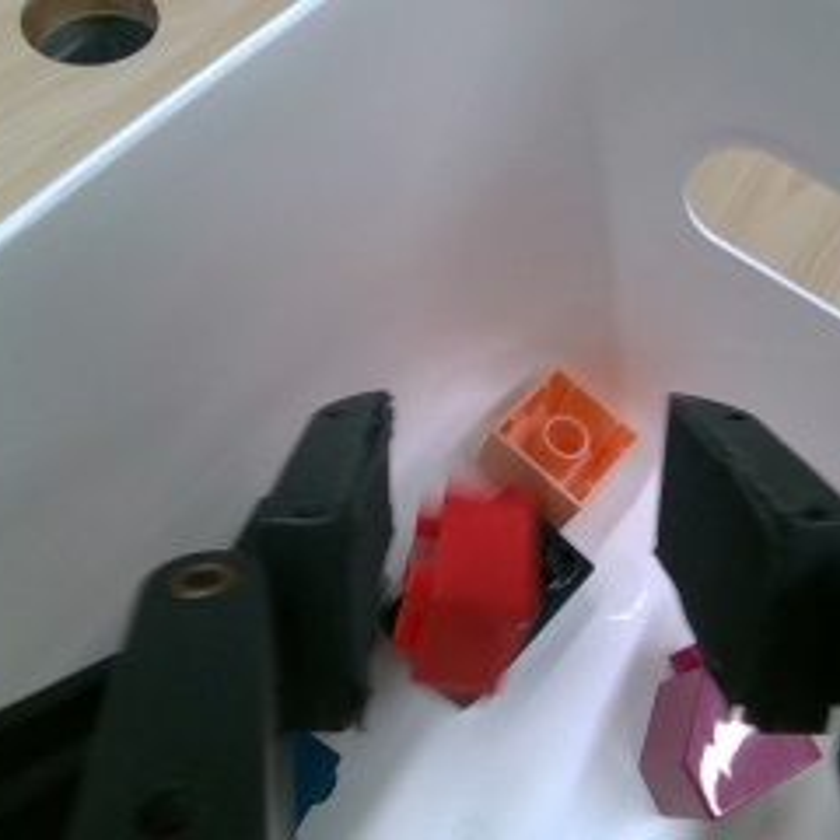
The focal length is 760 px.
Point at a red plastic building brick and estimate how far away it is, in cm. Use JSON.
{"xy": [474, 579], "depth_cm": 16.2}
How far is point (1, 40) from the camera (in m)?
0.280
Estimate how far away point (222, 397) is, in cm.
13.3
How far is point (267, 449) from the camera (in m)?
0.163
